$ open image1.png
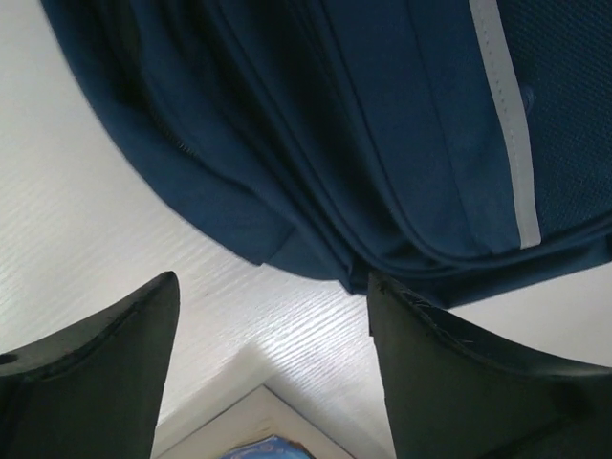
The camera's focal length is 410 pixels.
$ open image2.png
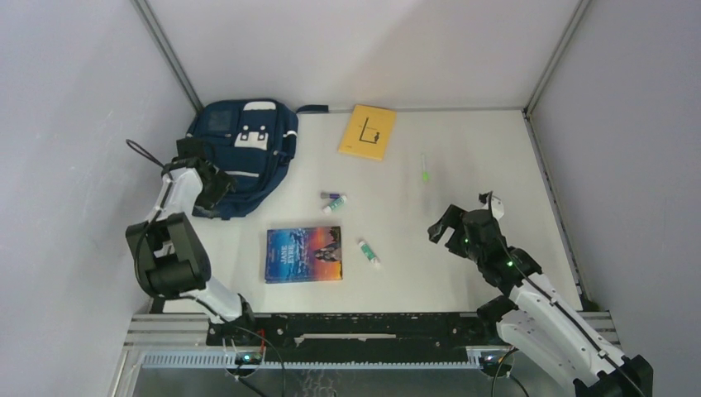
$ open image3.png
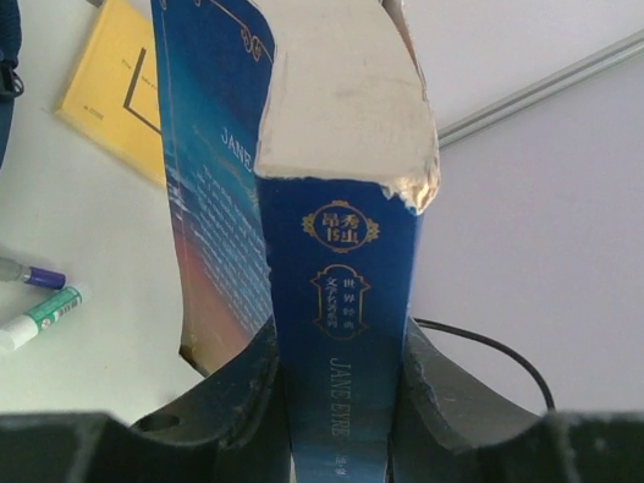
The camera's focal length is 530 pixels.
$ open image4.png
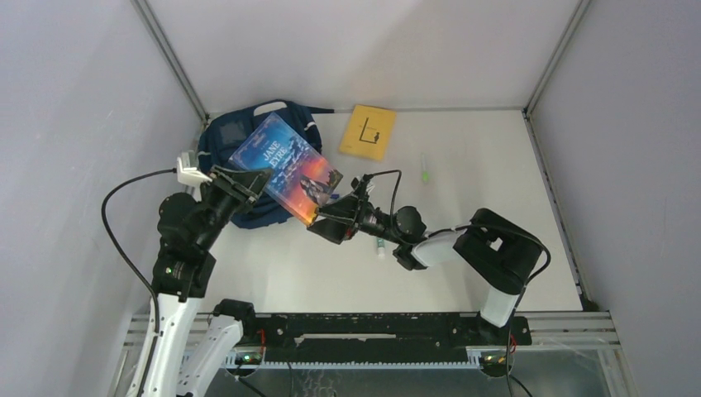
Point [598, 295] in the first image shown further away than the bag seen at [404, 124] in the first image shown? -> yes
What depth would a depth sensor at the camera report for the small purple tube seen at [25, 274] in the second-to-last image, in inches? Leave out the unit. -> 16.9
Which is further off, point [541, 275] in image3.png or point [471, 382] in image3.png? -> point [541, 275] in image3.png
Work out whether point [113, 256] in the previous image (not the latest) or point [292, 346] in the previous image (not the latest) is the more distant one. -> point [113, 256] in the previous image (not the latest)
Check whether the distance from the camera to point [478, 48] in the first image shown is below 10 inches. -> yes
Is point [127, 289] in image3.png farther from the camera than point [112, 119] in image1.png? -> yes
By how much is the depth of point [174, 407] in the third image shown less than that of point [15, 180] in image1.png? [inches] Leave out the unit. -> 4.0
